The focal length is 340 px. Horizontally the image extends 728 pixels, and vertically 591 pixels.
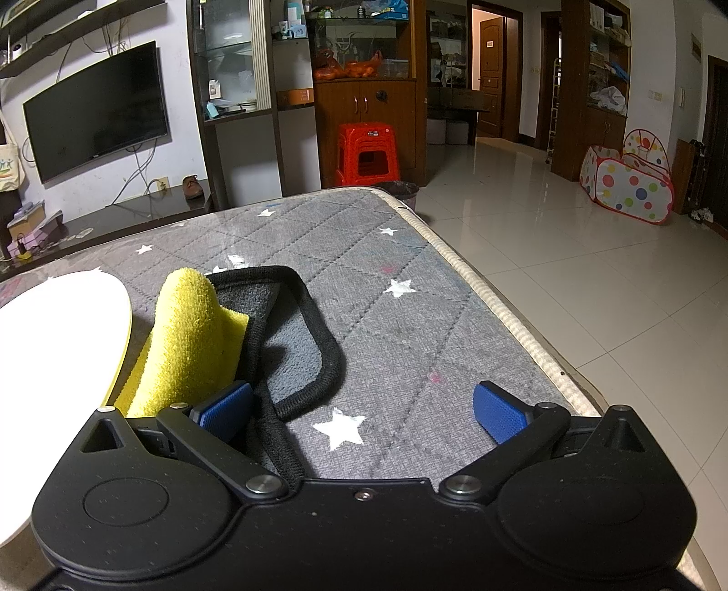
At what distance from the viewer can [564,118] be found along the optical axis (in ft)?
8.89

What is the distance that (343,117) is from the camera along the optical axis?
6.495 ft

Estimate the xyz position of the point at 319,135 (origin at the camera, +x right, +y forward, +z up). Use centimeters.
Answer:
(-27.9, 199.8, 107.3)

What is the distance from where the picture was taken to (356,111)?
198.2 centimetres

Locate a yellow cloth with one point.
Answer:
[191,341]

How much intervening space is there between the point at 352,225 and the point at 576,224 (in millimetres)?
2354

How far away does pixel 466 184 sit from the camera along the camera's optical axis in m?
2.54

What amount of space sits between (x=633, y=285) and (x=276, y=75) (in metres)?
2.41

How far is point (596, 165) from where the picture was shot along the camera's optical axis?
2.27m

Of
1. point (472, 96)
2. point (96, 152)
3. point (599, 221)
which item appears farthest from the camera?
point (472, 96)

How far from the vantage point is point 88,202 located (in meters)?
1.75

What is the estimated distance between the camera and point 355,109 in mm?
1979

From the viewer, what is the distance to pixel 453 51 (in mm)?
3410

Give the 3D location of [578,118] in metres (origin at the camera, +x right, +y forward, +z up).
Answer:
(2.172, 2.545, 1.848)

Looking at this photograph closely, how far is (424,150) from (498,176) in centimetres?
95.2

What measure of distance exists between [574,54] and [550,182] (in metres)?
1.51

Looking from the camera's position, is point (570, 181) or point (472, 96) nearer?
point (570, 181)

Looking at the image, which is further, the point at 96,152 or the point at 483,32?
the point at 483,32

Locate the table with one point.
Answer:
(409,318)
